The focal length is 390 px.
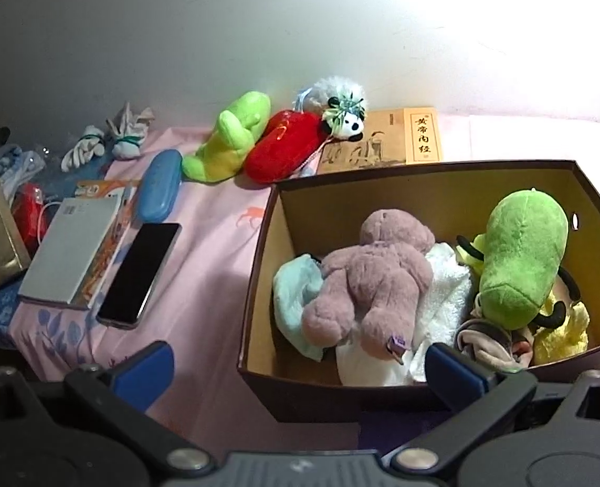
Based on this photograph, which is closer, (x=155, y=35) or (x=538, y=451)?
(x=538, y=451)

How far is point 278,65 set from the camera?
62.4 centimetres

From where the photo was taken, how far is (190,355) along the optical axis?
1.325 ft

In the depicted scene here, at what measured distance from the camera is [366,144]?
57.4 cm

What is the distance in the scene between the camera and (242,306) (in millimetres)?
430

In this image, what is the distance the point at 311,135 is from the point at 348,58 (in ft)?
0.506

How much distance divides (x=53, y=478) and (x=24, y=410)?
27mm

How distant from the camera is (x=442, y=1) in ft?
1.579

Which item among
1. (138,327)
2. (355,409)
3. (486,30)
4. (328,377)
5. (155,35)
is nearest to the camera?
(355,409)

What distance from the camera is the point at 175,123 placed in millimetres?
752

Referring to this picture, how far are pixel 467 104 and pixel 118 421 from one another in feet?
2.213

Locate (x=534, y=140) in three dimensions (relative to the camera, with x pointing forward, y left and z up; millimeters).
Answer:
(523, -370, 164)

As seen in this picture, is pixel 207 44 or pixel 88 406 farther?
pixel 207 44

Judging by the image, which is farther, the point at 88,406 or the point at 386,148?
the point at 386,148

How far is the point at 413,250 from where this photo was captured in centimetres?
32.3

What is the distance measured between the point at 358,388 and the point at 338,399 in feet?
0.094

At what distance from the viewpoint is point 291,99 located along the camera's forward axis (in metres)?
0.666

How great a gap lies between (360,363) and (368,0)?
51.8 cm

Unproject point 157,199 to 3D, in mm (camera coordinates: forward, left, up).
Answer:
(558, 214, 67)

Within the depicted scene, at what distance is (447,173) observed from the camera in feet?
1.171

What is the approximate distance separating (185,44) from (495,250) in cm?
61.3

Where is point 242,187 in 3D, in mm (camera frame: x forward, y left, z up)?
(589, 88, 86)

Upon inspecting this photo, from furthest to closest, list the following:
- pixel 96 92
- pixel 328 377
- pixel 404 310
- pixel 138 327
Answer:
pixel 96 92, pixel 138 327, pixel 328 377, pixel 404 310
